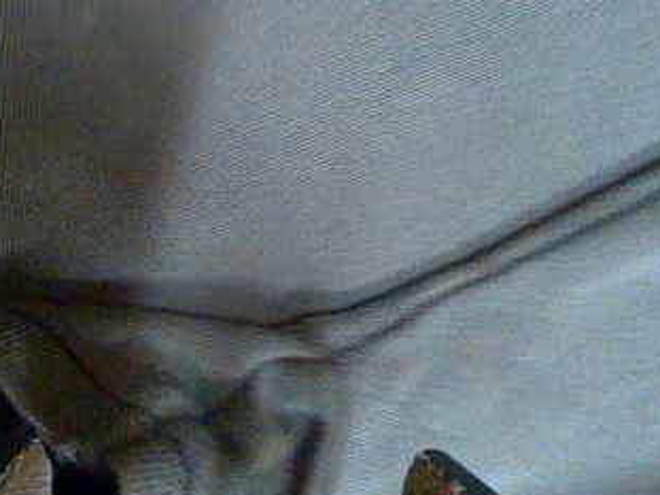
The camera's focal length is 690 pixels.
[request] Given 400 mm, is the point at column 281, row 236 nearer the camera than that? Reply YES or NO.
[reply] YES
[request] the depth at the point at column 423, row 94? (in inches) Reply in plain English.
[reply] The distance from the camera to the point at column 423, row 94 is 5.7 in.
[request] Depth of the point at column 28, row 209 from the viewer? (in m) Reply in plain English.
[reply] The camera is separated from the point at column 28, row 209 by 0.125 m.
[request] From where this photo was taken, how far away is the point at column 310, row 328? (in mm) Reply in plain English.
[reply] Along the camera's viewing axis, the point at column 310, row 328 is 154 mm out.
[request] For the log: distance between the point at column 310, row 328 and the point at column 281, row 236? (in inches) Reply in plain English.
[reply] The distance separating the point at column 310, row 328 and the point at column 281, row 236 is roughly 0.9 in.
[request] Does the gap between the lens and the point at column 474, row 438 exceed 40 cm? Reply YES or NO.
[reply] NO
